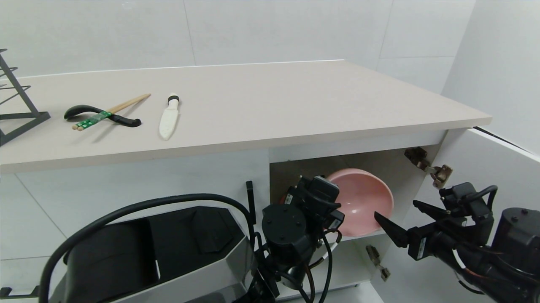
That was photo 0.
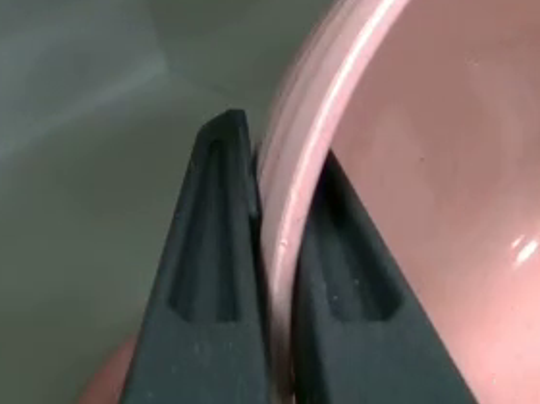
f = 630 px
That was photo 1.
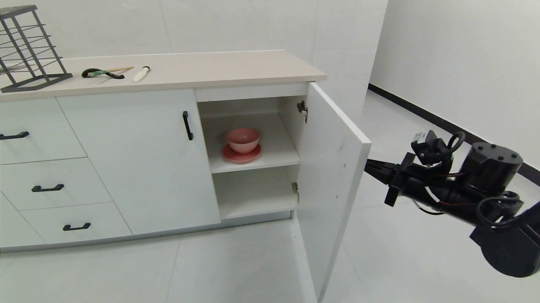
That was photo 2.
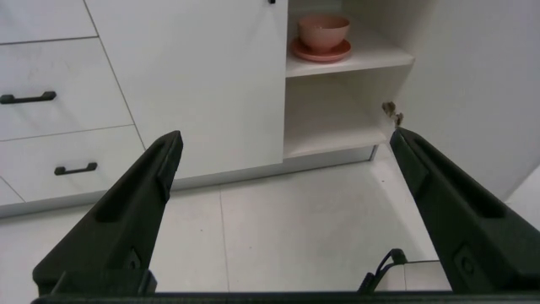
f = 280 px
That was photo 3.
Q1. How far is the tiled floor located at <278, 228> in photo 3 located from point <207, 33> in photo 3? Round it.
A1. approximately 56 cm

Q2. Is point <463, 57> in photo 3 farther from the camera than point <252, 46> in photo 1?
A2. yes

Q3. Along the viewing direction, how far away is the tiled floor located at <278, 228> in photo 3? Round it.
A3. approximately 83 cm

